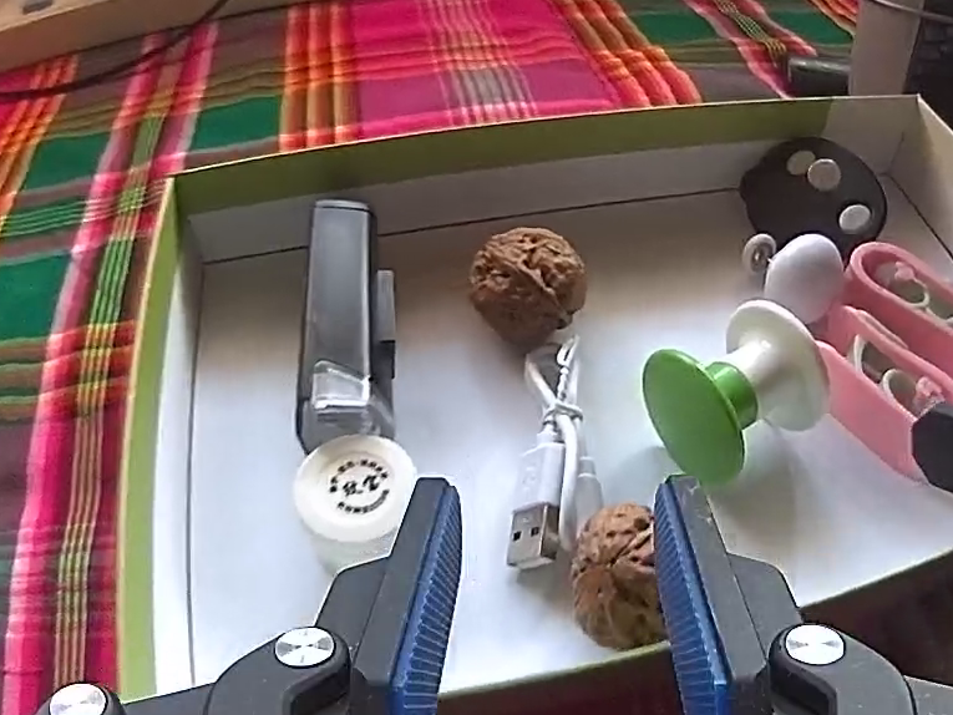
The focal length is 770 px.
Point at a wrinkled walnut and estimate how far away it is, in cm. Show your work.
Position in the image: (526, 280)
Opposite edges: (489, 239), (565, 324)
Span in the image = √((565 - 489)² + (324 - 239)²) = 114 px
Physical span ≈ 2.9 cm
Distance from the camera = focal length · physical span / span in the image = 770 · 2.9 / 114 = 19.6 cm
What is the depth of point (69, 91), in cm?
29.3
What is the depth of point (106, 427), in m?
0.176
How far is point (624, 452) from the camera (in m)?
0.179
